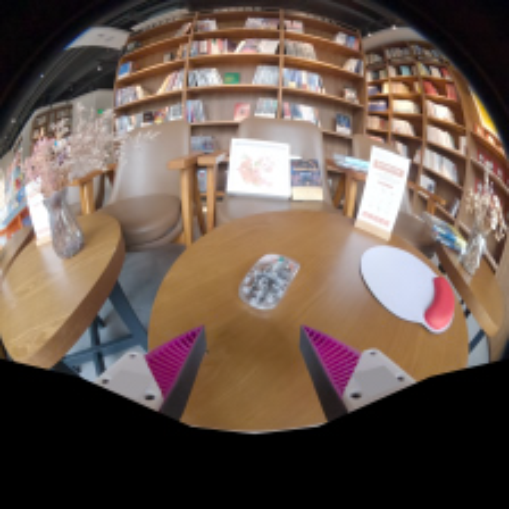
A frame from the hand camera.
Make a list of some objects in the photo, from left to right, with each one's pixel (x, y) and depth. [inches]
- beige chair: [155, 198], 34.5 in
- book: [242, 110], 64.3 in
- white sign card: [262, 169], 35.3 in
- book: [266, 107], 57.3 in
- book: [305, 173], 35.4 in
- beige chair: [305, 139], 36.0 in
- book: [344, 123], 62.4 in
- book: [357, 164], 26.2 in
- white sign card: [387, 171], 14.6 in
- beige chair: [412, 228], 30.7 in

